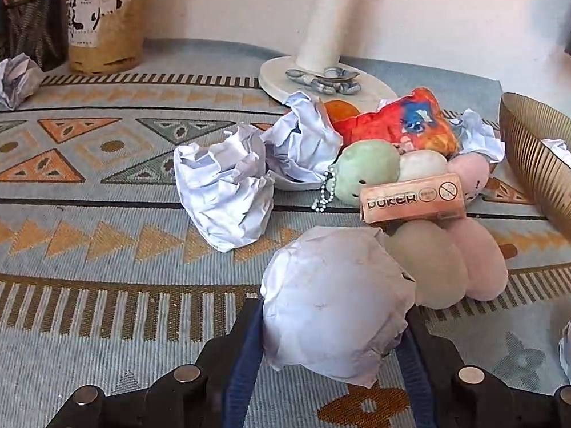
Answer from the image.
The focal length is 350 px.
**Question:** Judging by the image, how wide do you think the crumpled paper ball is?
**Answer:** 0.045 m

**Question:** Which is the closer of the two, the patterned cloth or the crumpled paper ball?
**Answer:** the crumpled paper ball

